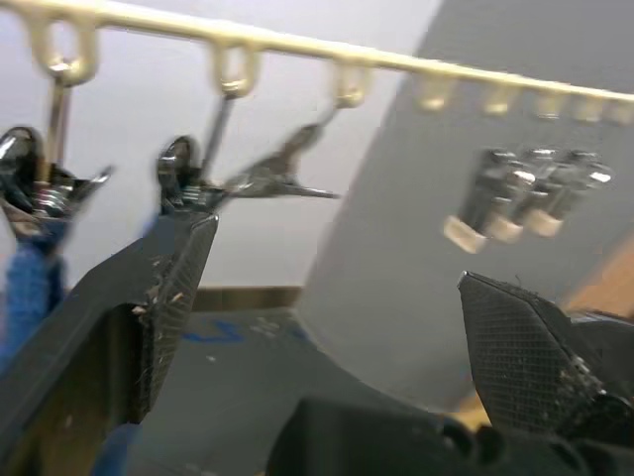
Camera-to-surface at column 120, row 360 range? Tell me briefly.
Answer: It's about 0.067 metres away.
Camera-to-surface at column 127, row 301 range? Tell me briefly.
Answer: It's about 0.063 metres away.
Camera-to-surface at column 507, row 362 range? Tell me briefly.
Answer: It's about 0.084 metres away.
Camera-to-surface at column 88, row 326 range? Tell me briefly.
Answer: It's about 0.061 metres away.
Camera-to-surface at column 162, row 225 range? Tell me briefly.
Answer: It's about 0.086 metres away.
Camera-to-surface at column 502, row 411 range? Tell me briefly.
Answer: It's about 0.083 metres away.
